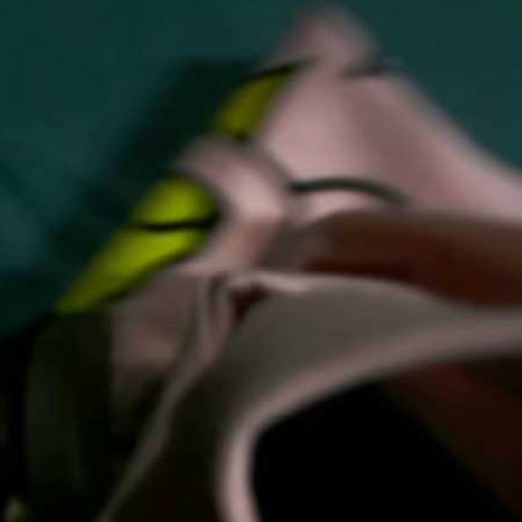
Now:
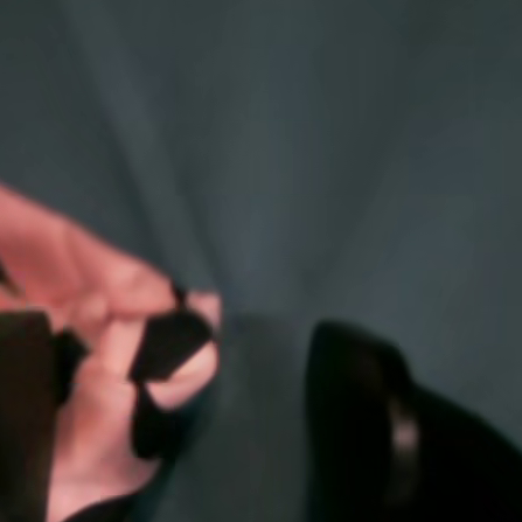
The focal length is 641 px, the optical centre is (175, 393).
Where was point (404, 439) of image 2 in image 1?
moved
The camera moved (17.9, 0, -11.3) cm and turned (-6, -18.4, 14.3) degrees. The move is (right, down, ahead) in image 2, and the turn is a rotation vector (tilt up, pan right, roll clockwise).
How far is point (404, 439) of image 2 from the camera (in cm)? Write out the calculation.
Same point in image 1: it moved, so can't triangulate
Estimated depth ~ 7.8 cm
